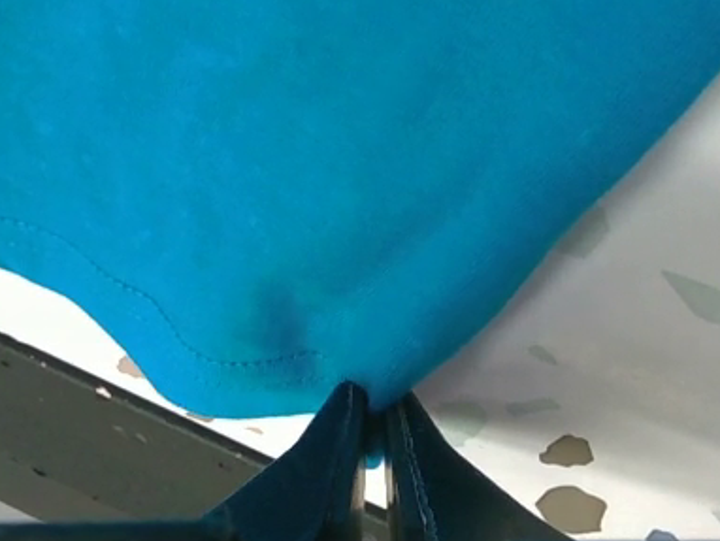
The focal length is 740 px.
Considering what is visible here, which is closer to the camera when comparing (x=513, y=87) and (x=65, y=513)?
(x=513, y=87)

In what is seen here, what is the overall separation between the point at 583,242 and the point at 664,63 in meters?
0.03

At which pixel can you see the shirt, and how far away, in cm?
(293,91), 10.5 cm

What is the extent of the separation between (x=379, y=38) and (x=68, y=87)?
5.5 cm

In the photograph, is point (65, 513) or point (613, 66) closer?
point (613, 66)

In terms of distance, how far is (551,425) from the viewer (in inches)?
5.34

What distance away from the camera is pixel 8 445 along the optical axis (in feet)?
0.77

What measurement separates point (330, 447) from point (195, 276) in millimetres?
50

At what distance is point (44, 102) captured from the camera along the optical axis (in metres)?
0.12

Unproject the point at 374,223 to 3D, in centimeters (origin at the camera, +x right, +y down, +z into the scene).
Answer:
(0.2, -0.7, 11.4)

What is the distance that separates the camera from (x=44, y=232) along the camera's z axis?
15.0 cm

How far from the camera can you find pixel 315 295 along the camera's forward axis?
131 mm

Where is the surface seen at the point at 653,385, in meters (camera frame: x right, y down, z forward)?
(0.048, 0.019, 0.119)

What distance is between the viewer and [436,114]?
99mm

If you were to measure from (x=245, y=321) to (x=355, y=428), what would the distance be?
3.7cm

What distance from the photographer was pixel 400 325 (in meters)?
0.12

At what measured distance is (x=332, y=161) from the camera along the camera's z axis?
0.361 ft
